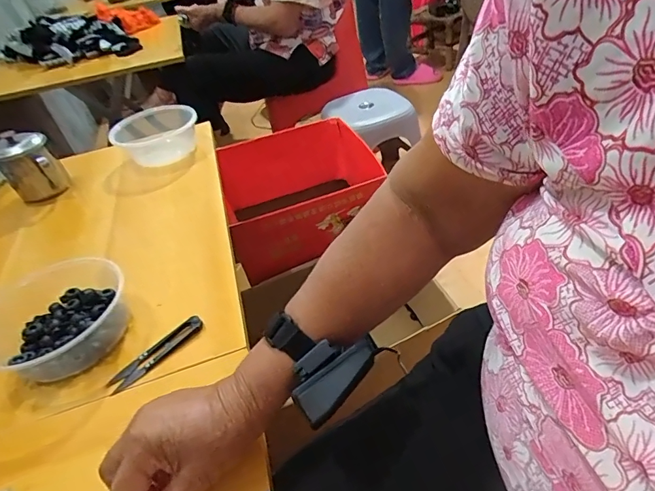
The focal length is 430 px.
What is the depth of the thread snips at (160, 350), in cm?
44.6
